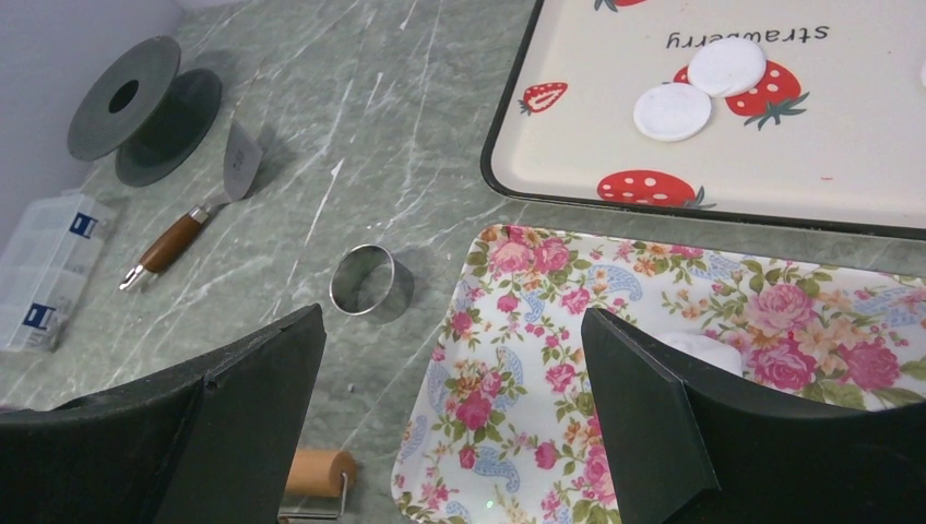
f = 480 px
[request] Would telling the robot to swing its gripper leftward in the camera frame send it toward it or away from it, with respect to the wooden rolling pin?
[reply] Toward it
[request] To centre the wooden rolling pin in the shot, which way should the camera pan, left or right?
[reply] Left
